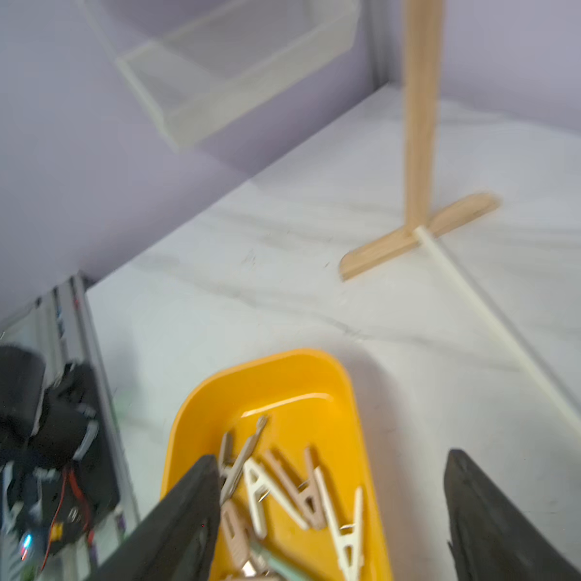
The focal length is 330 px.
does the gripper need to shift right to line up with the yellow tray seen at <293, 386>
No.

How far does the beige clothespin seen at <306, 497> lie from the point of view of this shot?
About 27.6 cm.

How far ahead along the tool axis is the yellow tray seen at <293, 386> from the TCP?
About 18.9 cm.

Find how much the beige clothespin seen at <306, 497> is above or below the end effector axis, per the wrist camera.
Down: 18.7 cm.

Tell me the sideways offset of the beige clothespin seen at <306, 497> relative to the end effector.
Left: 2.0 cm.

